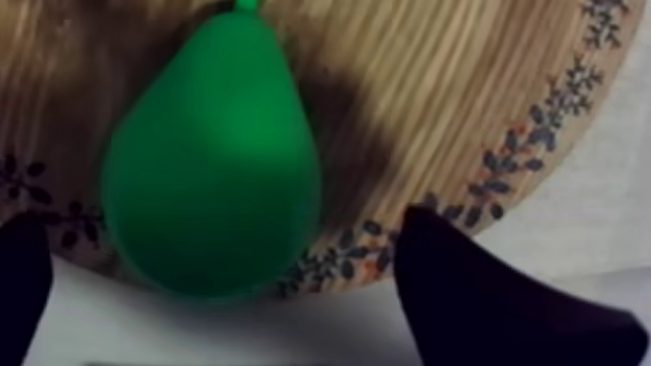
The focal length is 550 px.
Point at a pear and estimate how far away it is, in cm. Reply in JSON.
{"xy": [212, 172], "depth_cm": 13.5}
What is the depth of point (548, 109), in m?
0.175
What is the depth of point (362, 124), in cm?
18.0
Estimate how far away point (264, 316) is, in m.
0.205
